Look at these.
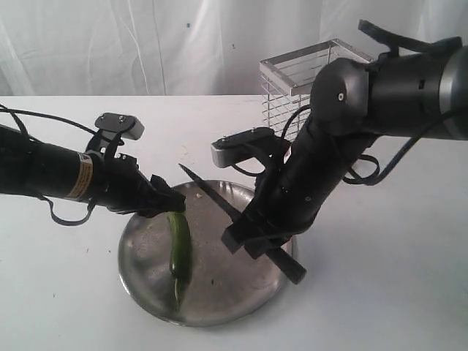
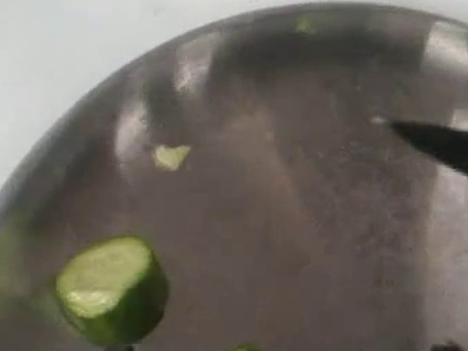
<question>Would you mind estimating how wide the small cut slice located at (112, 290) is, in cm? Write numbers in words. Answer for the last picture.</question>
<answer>Three centimetres</answer>
